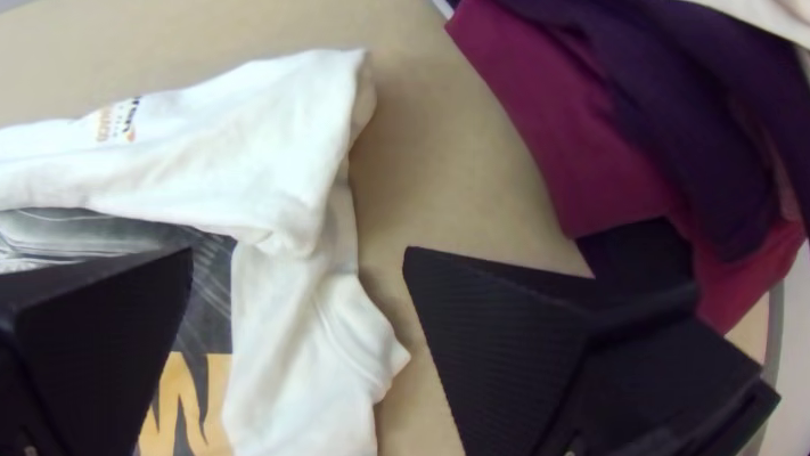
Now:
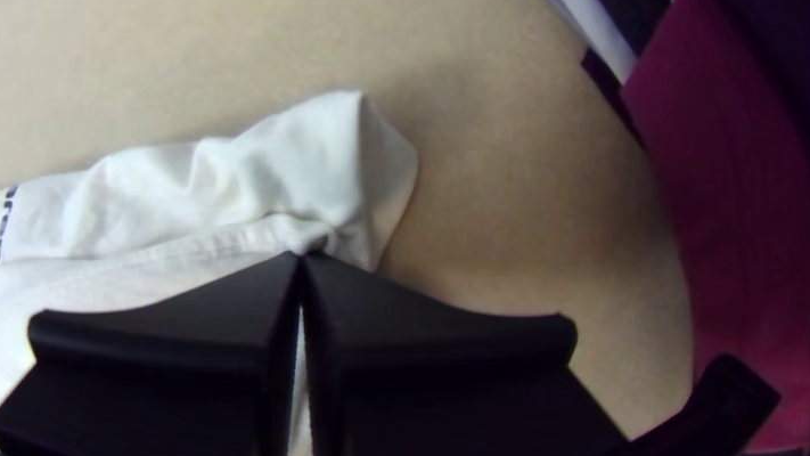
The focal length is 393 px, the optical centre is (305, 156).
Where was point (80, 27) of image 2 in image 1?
[197, 23]
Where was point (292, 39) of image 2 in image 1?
[327, 38]
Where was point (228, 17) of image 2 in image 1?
[294, 26]
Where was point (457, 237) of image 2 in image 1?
[401, 118]
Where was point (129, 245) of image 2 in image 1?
[231, 119]
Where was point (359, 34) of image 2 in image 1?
[359, 37]
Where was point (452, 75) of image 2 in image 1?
[401, 55]
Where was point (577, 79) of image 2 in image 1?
[464, 57]
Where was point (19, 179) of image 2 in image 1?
[137, 102]
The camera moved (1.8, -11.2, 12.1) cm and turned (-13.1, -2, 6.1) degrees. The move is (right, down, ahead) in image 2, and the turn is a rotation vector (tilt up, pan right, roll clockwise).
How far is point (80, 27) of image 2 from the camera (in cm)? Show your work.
In image 1: (197, 23)
Lens distortion: too large to triangulate
Estimated depth ~ 17.6 cm
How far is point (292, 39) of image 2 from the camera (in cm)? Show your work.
In image 1: (327, 38)
Lens distortion: small
Without the rotation = (327, 38) rotated by (13.1, 2, -6.1) degrees = (325, -72)
Parallax in y = -72 - 39 = -111 px
Pixels from centre = -72 - 156 = -228 px
Depth = (focal length * move down - pixels from centre * move ahead) / parallax = (393 * (-11.2) - (-228) * 12.1) / (-111) = (-4401.6 - (-2758.8)) / (-111) = -1642.8 / (-111) = 14.8 cm
